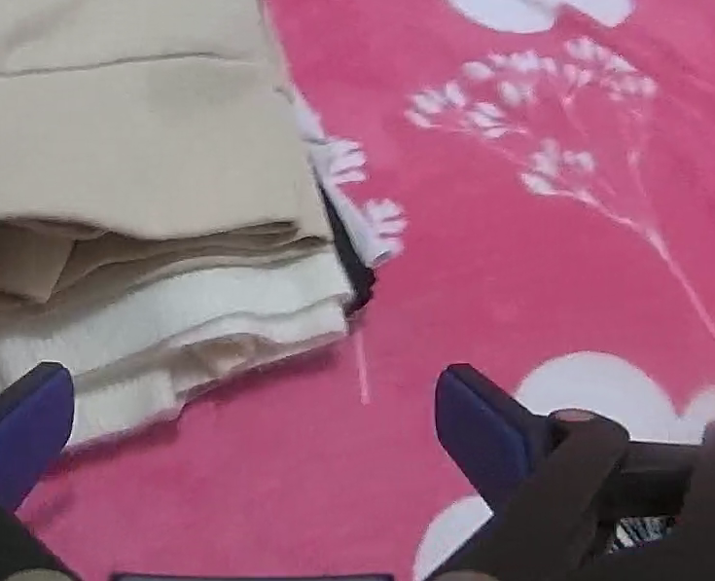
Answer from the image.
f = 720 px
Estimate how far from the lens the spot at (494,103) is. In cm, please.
51.2 cm.

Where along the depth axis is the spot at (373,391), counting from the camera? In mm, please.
382 mm.

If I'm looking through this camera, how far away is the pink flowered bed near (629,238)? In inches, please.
17.9 in.

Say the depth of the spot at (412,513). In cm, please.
34.6 cm.

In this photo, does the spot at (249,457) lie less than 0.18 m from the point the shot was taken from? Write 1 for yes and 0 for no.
0

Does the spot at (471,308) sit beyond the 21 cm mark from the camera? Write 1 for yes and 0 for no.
1

